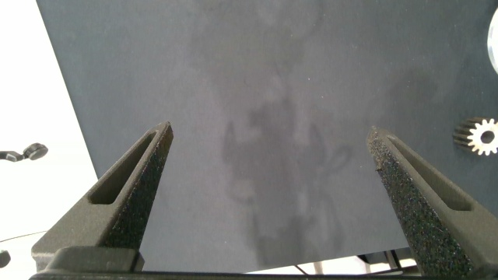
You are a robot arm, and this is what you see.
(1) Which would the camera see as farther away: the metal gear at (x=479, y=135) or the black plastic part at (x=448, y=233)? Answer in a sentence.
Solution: The metal gear is the farther one.
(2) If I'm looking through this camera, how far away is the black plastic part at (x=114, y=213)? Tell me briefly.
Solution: 72 mm.
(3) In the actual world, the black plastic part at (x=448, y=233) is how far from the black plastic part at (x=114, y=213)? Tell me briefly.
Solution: ~95 mm
